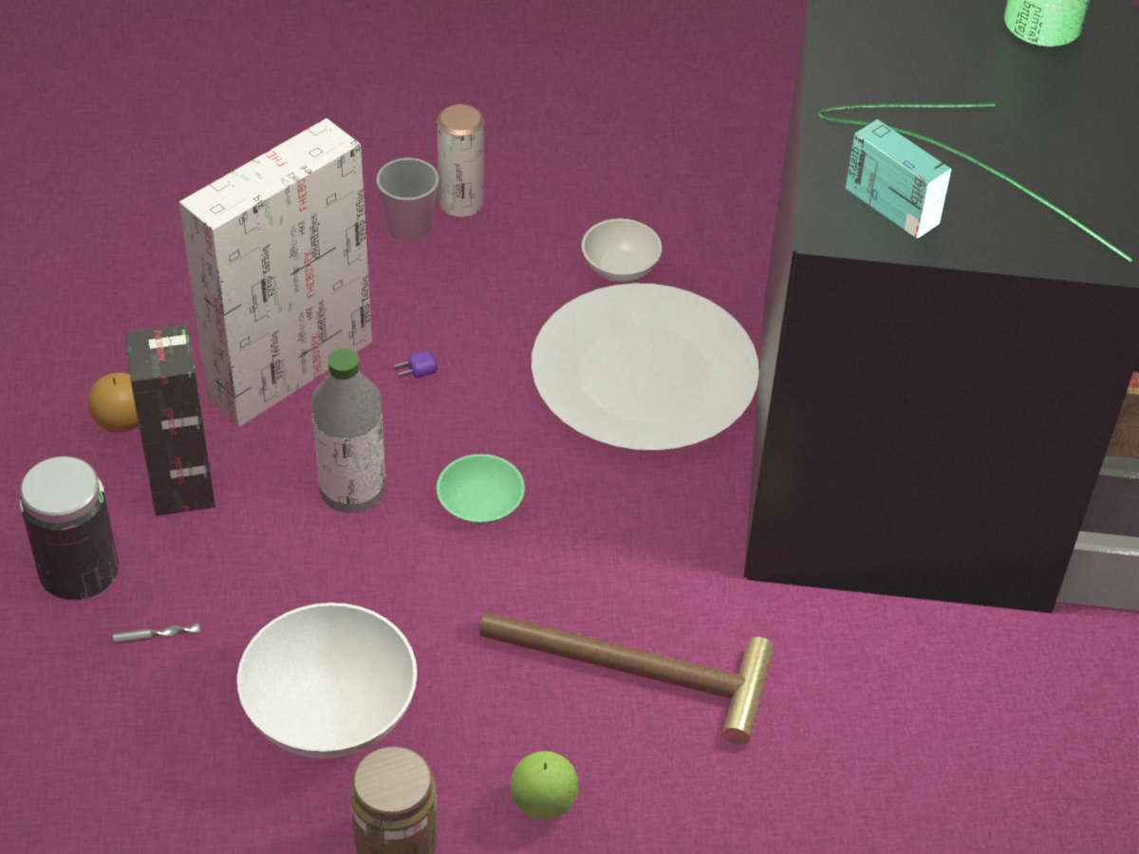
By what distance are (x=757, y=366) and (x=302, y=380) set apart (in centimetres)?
49.7

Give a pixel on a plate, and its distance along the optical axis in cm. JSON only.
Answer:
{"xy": [644, 366], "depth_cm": 234.7}

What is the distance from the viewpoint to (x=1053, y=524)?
204.1 centimetres

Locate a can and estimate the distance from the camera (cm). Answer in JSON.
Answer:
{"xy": [460, 160], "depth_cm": 243.0}

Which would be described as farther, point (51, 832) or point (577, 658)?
point (577, 658)

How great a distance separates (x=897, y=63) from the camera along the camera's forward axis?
6.525ft

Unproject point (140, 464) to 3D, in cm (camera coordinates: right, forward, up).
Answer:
(-45.1, 223.8, -3.9)

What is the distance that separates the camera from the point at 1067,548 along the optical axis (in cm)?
206.6

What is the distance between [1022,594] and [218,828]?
2.690ft

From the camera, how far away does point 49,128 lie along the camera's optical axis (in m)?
2.584

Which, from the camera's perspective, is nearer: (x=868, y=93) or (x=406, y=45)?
(x=868, y=93)

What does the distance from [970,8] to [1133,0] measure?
0.866 meters

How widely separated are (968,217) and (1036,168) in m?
0.096

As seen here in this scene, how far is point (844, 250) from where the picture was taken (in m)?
1.819

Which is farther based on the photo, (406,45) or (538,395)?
(406,45)

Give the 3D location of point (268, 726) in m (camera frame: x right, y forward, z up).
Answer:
(-0.283, 2.000, -0.282)

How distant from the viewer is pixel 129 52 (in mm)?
2684

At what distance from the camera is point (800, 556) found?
2122mm

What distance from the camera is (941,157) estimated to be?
1.902 m
